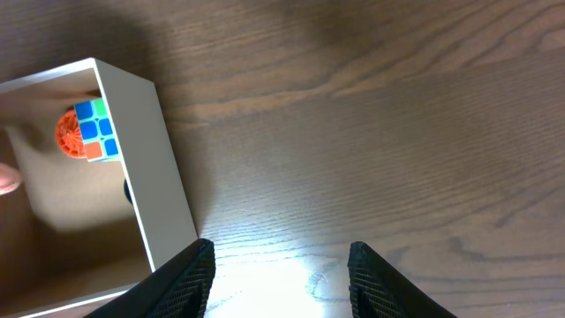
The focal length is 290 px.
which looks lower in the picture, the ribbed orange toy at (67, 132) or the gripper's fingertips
the gripper's fingertips
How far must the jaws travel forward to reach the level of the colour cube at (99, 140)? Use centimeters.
17.4 centimeters
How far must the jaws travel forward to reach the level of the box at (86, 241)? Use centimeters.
18.5 centimeters
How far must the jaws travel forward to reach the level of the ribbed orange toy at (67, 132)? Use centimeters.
20.0 centimeters
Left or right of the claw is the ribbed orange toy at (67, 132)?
left
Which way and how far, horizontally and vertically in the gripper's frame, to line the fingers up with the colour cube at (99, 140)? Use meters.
left 0.169 meters, down 0.024 meters
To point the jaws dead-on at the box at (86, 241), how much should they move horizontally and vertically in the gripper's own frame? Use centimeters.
left 22.5 centimeters, down 15.4 centimeters
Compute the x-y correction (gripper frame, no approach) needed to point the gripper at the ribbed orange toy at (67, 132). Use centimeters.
left 21.8 centimeters, down 2.5 centimeters
